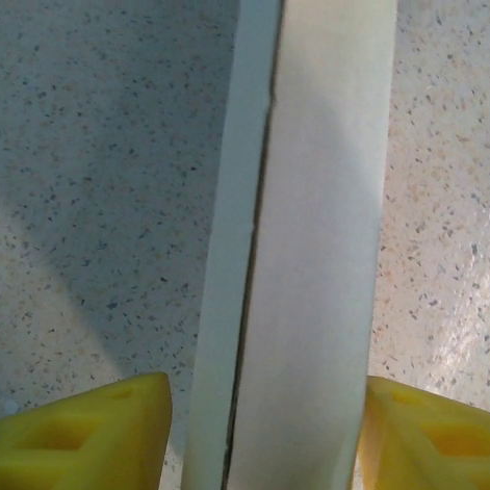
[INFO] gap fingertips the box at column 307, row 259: 1.6 inches
